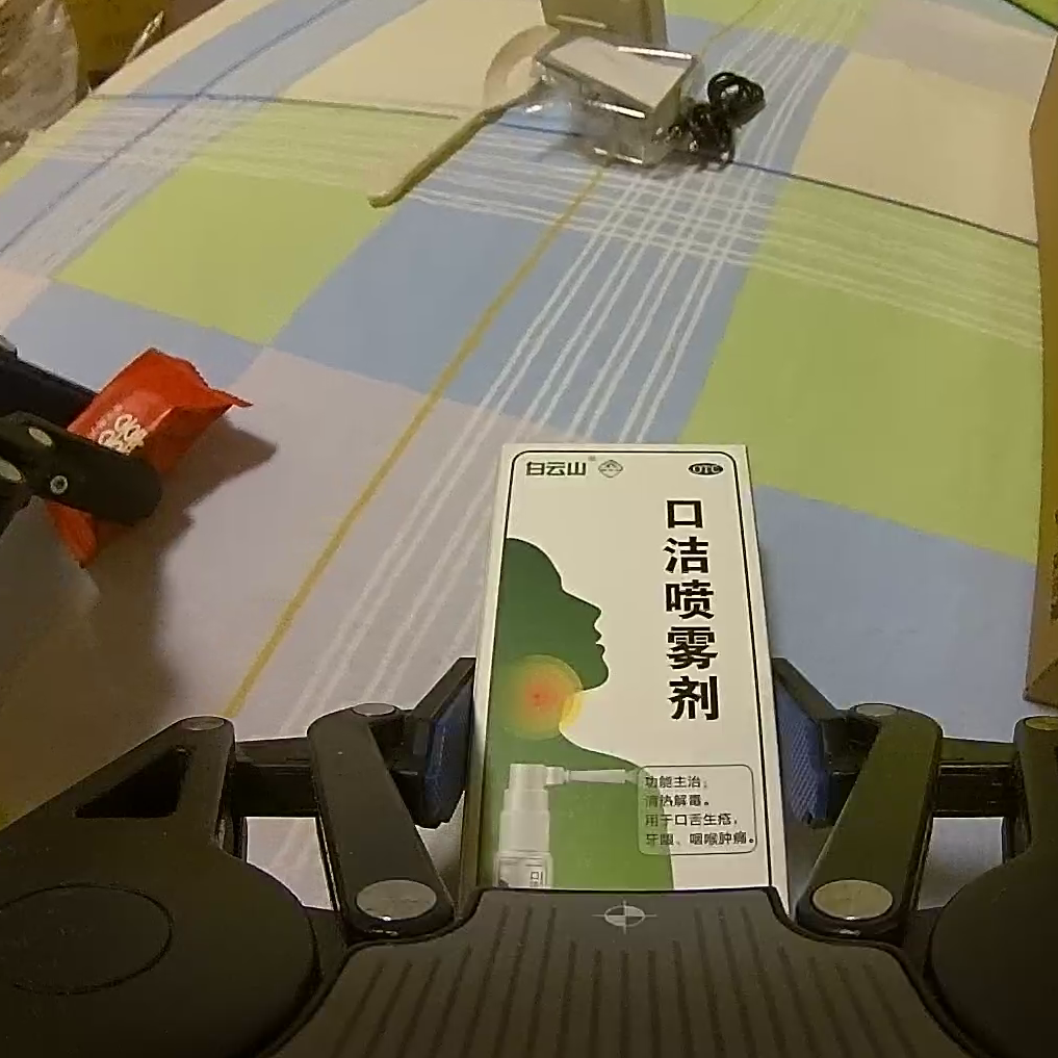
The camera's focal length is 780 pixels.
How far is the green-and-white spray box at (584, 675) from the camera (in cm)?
11.6
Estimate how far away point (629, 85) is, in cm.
29.5
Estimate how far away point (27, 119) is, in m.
0.805
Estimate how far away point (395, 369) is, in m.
0.238
